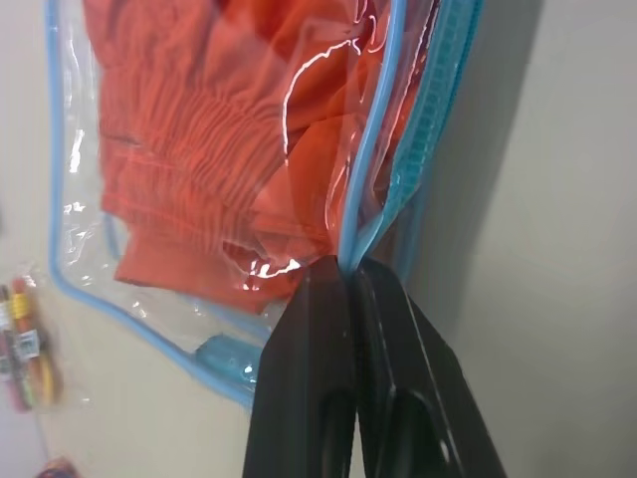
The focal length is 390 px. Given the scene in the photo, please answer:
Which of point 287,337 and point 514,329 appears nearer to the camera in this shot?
point 287,337

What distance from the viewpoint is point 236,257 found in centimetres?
12.6

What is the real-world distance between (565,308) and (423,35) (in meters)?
0.073

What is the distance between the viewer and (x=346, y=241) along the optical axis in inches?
3.50

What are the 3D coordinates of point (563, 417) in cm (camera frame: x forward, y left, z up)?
(9.8, -6.2, -4.5)

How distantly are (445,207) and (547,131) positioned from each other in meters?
0.031

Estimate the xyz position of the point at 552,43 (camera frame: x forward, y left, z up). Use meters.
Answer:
(0.090, -0.054, 0.046)

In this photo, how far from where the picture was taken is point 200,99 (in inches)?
5.14

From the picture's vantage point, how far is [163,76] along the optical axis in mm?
140

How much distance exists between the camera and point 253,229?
0.388ft

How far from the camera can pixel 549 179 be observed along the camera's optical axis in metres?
0.095

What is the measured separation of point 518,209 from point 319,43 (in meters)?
0.067

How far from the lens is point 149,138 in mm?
150

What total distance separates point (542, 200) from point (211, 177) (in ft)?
0.314

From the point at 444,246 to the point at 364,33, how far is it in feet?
0.198

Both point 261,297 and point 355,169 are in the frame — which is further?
point 261,297

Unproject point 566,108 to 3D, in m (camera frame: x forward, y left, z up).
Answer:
(0.090, -0.058, 0.031)

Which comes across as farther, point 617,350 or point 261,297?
point 261,297

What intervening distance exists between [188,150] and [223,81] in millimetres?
26

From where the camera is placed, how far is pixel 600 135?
3.42 inches

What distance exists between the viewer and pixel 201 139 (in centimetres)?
12.9
